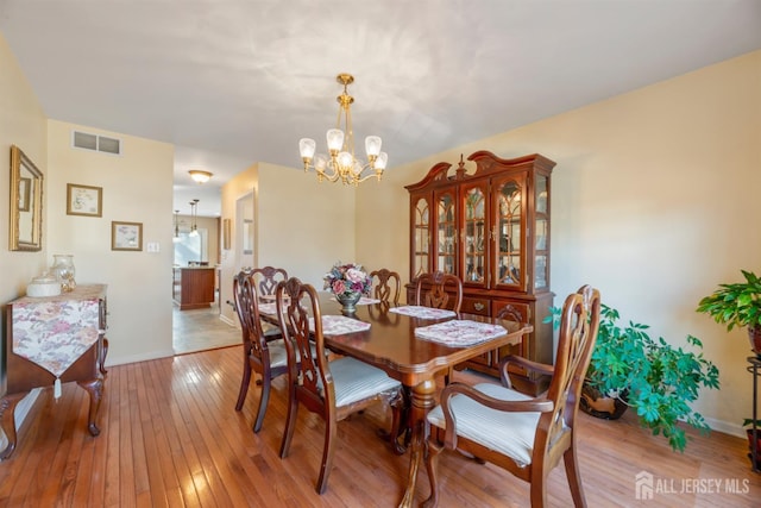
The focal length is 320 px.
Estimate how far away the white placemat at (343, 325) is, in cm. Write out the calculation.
Edge pixels: (309, 325), (370, 325)
True size ≈ 35.5 cm
Apparent size = 370 - 309 = 61 px
Depth = focal length × true size / apparent size = 320 × 35.5 / 61 = 186.2 cm
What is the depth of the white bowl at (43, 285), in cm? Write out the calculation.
Edge pixels: (26, 285), (61, 285)
True size ≈ 23.5 cm
Apparent size = 61 - 26 = 35 px
Depth = focal length × true size / apparent size = 320 × 23.5 / 35 = 214.9 cm
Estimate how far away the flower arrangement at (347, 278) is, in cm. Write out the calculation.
Edge pixels: (323, 280), (371, 280)
True size ≈ 33.1 cm
Apparent size = 371 - 323 = 48 px
Depth = focal length × true size / apparent size = 320 × 33.1 / 48 = 220.7 cm
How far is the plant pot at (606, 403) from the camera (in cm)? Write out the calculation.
Edge pixels: (581, 393), (626, 411)
True size ≈ 34.2 cm
Apparent size = √((626 - 581)² + (411 - 393)²) = 48 px
Depth = focal length × true size / apparent size = 320 × 34.2 / 48 = 228.0 cm
